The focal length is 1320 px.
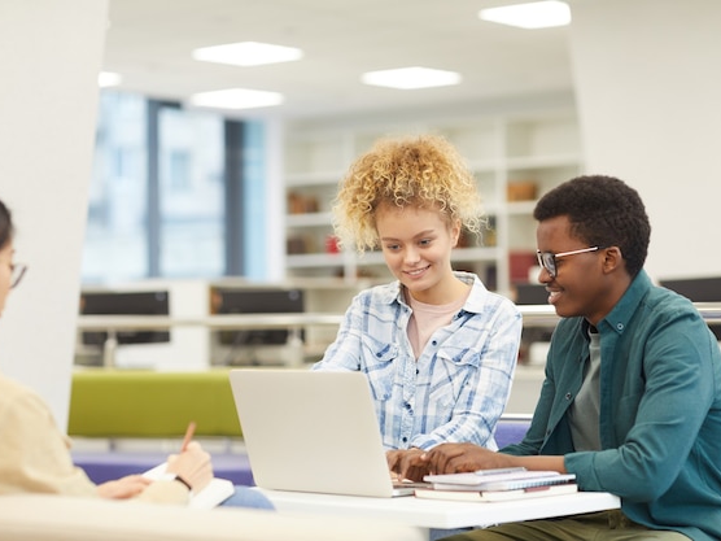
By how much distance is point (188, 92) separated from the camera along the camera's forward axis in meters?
13.7

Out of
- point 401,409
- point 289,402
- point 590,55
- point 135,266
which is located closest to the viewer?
point 289,402

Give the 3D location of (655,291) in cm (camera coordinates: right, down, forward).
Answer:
(58, 4, 261)

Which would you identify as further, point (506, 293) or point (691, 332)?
point (506, 293)

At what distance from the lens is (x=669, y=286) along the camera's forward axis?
678 cm

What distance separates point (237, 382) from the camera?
2.54 meters

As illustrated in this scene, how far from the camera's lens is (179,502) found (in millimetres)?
2008

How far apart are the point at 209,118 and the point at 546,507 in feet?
45.5

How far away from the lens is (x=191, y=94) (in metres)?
13.8

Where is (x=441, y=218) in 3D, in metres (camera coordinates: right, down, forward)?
(0.18, -0.12, 2.98)

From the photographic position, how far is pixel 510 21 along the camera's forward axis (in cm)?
1000

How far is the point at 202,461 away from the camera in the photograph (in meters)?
2.10

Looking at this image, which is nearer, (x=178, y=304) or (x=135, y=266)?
(x=178, y=304)

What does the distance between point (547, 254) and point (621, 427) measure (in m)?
0.37

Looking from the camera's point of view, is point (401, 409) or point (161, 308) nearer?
point (401, 409)

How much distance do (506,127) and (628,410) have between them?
11.7 meters

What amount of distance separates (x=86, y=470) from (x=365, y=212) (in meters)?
3.15

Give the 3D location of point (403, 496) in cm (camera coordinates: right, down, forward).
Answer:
(8, 41, 238)

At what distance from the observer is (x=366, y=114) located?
15.1 metres

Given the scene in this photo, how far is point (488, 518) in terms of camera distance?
215 cm

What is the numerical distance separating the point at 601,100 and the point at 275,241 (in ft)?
23.7

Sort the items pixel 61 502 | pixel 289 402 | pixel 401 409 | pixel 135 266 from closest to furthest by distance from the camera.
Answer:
1. pixel 61 502
2. pixel 289 402
3. pixel 401 409
4. pixel 135 266

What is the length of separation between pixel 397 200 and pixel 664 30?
6.32 m
